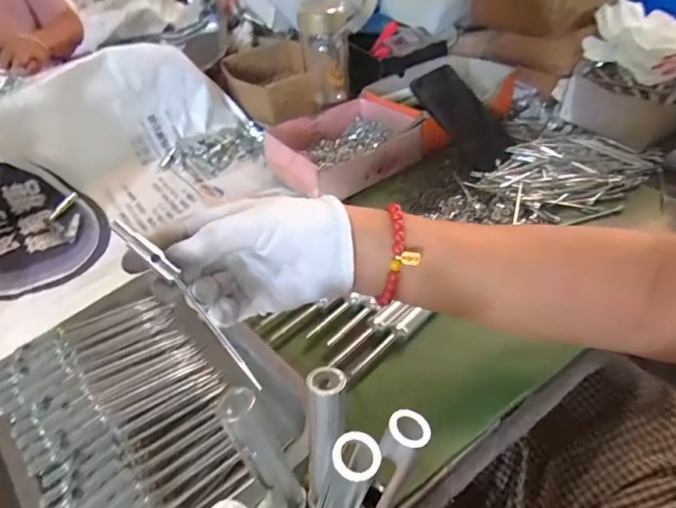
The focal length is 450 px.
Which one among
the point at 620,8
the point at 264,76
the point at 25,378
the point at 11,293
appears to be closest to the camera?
the point at 25,378

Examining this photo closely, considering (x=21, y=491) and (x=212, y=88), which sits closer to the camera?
(x=21, y=491)

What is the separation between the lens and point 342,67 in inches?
25.40

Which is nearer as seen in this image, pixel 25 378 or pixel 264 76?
pixel 25 378

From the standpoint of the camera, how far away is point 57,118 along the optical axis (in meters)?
0.582

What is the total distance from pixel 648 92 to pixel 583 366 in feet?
1.235

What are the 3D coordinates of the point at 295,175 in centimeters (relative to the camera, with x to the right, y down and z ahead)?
(-5.3, -9.7, 56.0)

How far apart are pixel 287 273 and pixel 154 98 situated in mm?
516

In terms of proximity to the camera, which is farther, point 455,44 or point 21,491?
point 455,44

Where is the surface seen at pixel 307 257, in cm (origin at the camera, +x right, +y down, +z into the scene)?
(-2.0, 0.2, 29.1)

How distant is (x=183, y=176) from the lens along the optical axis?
2.110ft

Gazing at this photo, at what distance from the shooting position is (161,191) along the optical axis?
24.57 inches

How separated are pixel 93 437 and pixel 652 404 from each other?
541mm

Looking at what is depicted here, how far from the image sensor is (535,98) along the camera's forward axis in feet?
2.172

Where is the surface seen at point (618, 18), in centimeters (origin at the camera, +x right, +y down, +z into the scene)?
(37.3, -31.3, 60.0)

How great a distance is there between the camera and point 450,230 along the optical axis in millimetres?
318

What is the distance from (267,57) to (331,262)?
0.606 m

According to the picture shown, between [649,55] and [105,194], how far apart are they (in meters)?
0.729

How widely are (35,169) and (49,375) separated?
1.236 ft

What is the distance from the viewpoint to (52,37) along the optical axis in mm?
1148

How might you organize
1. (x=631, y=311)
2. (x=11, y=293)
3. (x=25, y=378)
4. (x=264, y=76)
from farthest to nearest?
(x=264, y=76) > (x=11, y=293) > (x=25, y=378) > (x=631, y=311)

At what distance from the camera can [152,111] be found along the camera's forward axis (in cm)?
68.1

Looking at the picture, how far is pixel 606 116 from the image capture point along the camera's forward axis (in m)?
0.587
